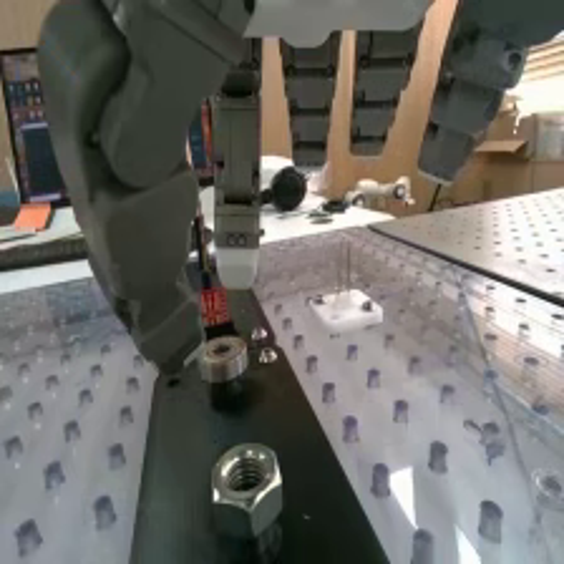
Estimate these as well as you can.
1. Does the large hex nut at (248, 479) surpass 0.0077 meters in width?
yes
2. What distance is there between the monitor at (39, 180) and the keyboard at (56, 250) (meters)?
0.218 meters
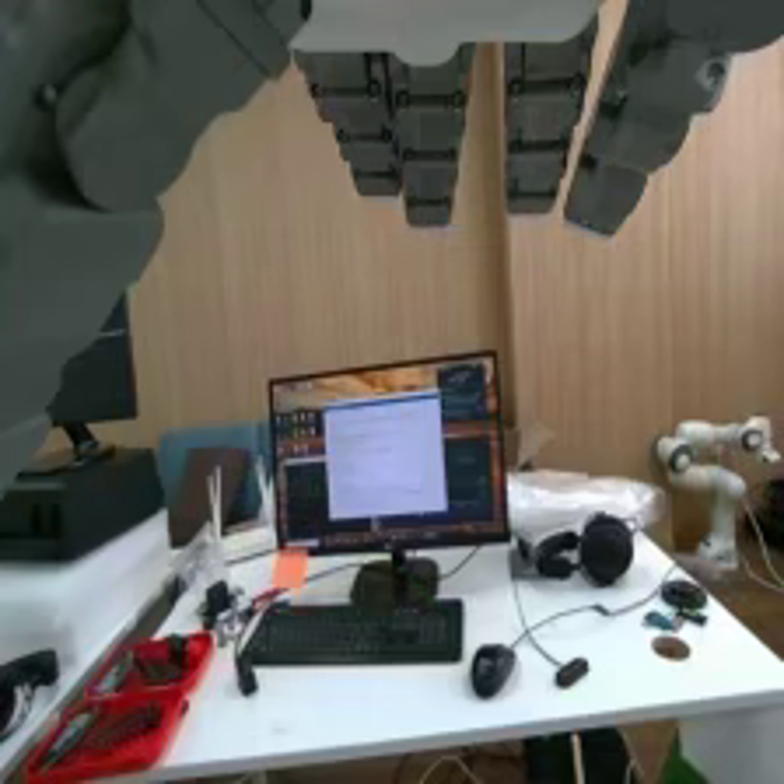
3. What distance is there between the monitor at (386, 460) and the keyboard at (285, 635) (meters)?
0.346 meters
